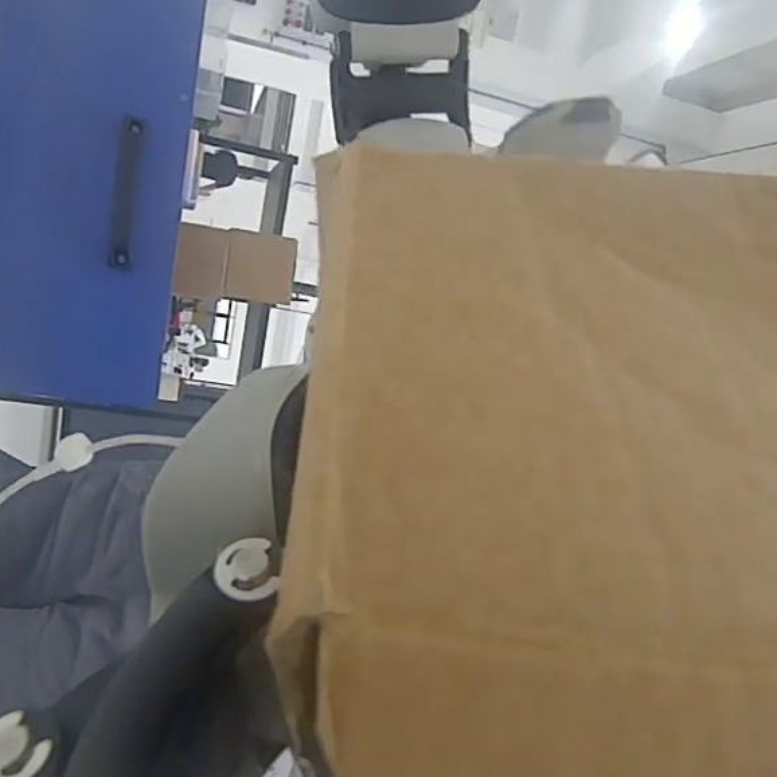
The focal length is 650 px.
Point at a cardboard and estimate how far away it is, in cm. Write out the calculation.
Location: (243, 265)
Opposite edges: (231, 297), (240, 229)
Size in the image = √((240 - 231)² + (297 - 229)²) = 69 px
Actual size ≈ 8.0 cm
Distance from the camera = focal length × actual size / size in the image = 650 × 8.0 / 69 = 75.4 cm
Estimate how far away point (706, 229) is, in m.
0.09
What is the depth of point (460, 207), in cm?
9.0
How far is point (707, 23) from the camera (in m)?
4.54
